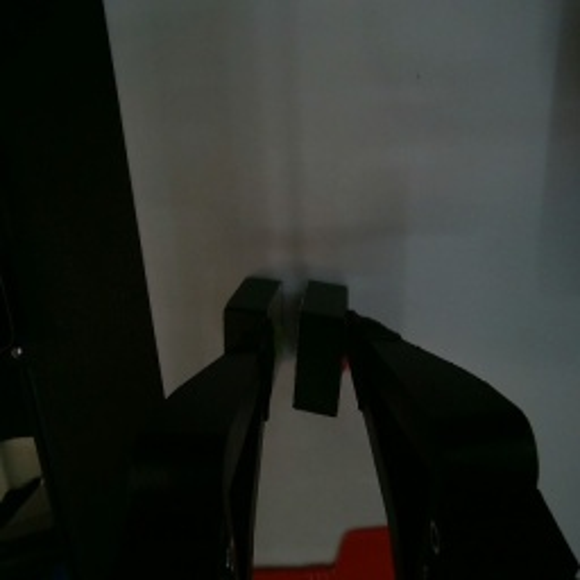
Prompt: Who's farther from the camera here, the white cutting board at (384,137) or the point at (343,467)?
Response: the point at (343,467)

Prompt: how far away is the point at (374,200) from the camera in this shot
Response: about 0.172 m

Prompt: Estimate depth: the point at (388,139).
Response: about 0.164 m

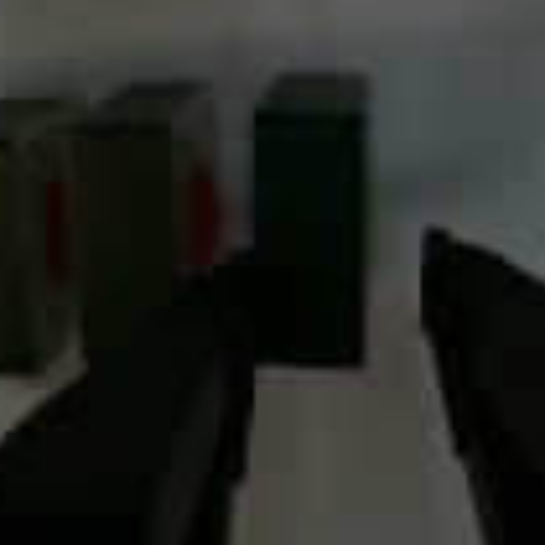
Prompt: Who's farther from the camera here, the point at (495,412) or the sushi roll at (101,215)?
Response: the sushi roll at (101,215)

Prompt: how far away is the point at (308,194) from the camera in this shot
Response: about 0.140 m

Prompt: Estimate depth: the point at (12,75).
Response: about 0.185 m

